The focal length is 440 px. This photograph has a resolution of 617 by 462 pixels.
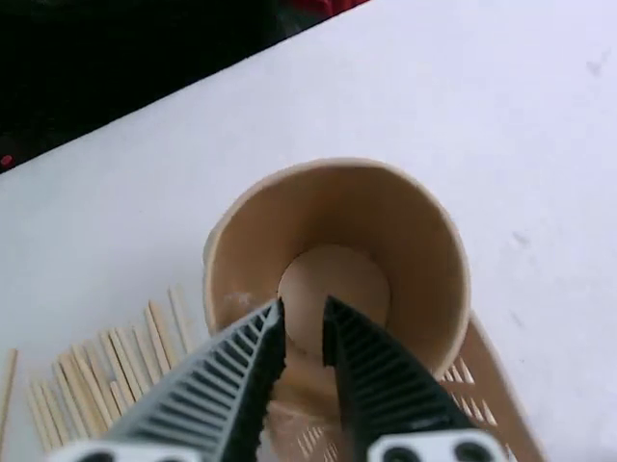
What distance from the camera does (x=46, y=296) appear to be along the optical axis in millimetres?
317

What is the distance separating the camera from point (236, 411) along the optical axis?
9.2 cm

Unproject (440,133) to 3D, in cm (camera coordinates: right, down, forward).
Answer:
(10.1, -6.8, 31.8)

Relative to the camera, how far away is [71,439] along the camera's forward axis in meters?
0.294

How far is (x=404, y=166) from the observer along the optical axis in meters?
0.313

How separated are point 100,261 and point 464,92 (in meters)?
0.295

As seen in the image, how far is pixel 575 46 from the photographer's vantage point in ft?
1.076

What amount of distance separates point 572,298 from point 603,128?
12.3cm

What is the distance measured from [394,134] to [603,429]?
0.762ft

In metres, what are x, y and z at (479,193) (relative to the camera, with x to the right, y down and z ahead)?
(0.123, -0.023, 0.301)

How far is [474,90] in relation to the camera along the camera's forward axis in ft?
1.071

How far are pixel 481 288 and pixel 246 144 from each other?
0.194 meters

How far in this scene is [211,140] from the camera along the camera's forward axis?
1.102 ft

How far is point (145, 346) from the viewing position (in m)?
0.303
